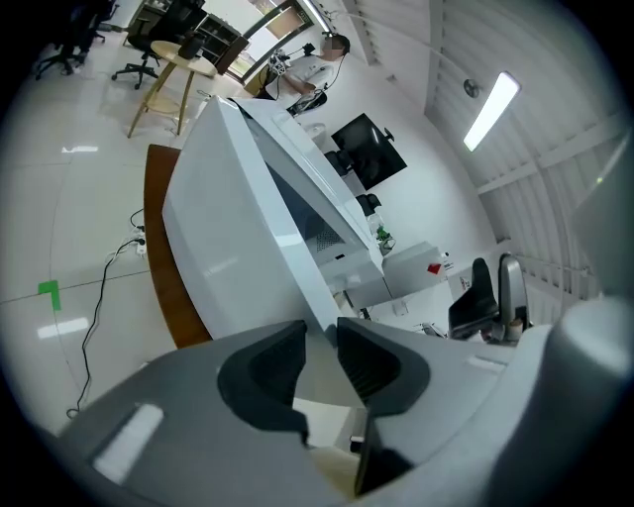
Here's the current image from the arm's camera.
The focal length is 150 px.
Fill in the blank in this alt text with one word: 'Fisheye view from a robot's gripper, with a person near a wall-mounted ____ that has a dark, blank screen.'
monitor

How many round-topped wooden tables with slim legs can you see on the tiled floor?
Just one

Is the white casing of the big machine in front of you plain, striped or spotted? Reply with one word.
Plain

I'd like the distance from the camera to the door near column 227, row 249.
9.8 cm

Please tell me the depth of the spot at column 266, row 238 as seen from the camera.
8.7 cm

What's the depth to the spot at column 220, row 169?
8.8 cm

